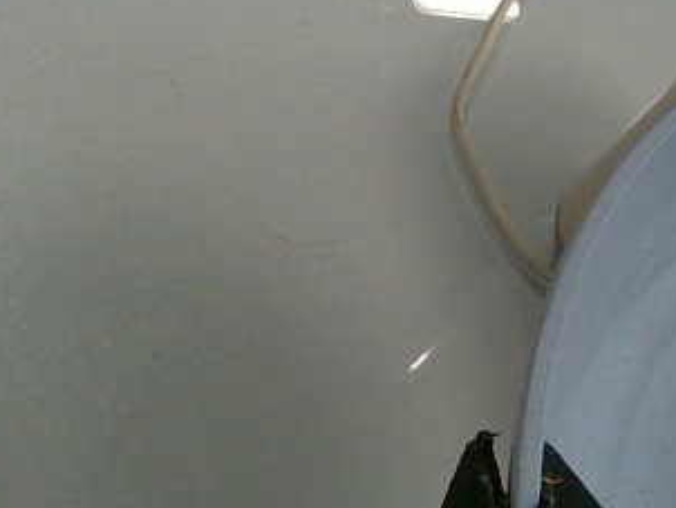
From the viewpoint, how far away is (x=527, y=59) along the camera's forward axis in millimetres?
526

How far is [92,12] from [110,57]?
29 millimetres

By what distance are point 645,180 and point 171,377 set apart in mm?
269

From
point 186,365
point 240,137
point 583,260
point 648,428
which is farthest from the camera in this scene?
point 240,137

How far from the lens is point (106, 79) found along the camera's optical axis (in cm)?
42.4

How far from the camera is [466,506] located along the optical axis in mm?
85

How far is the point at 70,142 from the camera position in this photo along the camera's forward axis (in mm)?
401

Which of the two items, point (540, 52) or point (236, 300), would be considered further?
point (540, 52)

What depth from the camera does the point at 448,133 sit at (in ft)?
1.562

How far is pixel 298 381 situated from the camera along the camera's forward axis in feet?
1.240

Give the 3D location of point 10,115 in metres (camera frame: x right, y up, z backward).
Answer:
(-0.142, 0.060, -0.399)

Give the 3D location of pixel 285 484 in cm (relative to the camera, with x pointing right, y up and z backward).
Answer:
(-2.0, -9.1, -35.5)

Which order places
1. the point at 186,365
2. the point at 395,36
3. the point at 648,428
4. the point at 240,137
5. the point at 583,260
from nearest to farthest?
the point at 583,260 → the point at 648,428 → the point at 186,365 → the point at 240,137 → the point at 395,36

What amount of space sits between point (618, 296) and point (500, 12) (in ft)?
1.423

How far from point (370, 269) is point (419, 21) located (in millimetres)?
173

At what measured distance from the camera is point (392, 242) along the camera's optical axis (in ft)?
1.406

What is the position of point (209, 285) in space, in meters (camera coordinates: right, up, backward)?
(-0.054, -0.013, -0.387)

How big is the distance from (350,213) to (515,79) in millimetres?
153

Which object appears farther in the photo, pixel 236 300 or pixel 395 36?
pixel 395 36

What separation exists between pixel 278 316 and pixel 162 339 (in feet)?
0.168

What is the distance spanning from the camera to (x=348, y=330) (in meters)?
0.398

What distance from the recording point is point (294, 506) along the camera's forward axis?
351 mm

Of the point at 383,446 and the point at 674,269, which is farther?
the point at 383,446
